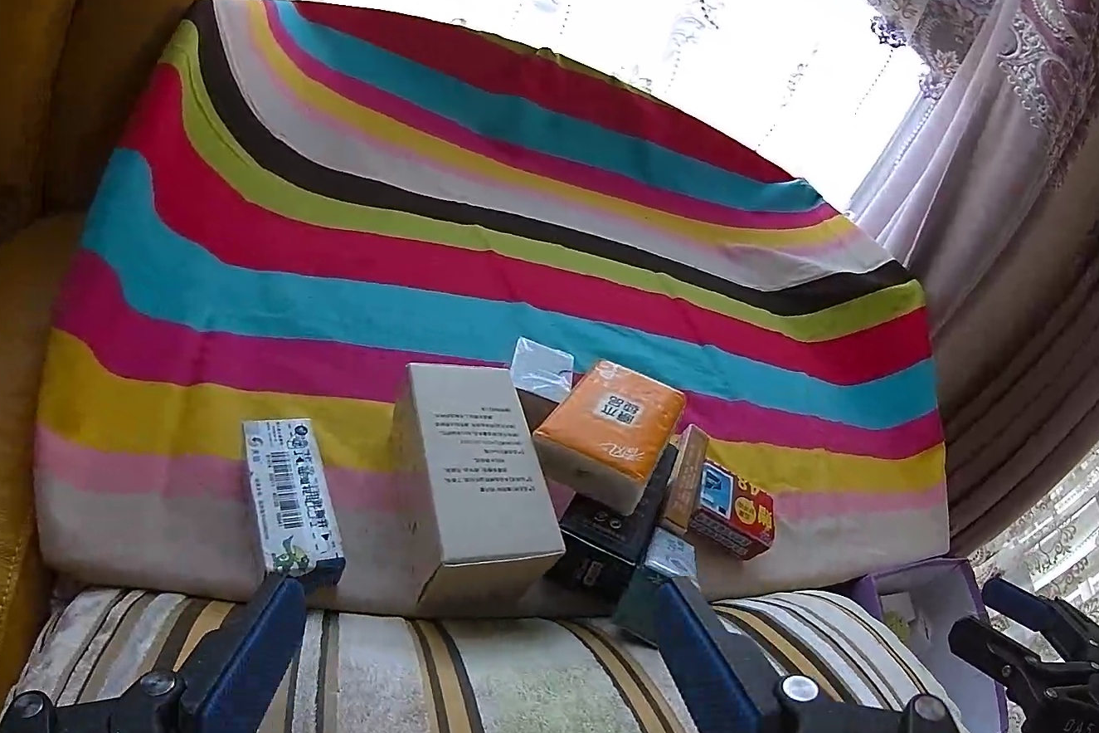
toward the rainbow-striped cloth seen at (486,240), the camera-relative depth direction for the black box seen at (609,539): farther
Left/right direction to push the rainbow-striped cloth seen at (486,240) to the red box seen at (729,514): right.
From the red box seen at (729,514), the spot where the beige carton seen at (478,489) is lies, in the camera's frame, 14 cm left, 2 cm up and 7 cm back.
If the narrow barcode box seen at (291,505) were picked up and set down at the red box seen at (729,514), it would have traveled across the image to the right.
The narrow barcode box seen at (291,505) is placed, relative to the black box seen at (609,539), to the left in this shot.
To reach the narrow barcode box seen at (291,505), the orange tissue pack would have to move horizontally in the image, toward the left.
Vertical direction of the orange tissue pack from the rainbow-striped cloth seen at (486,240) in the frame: down
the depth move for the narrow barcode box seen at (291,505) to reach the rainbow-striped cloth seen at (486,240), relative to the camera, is farther
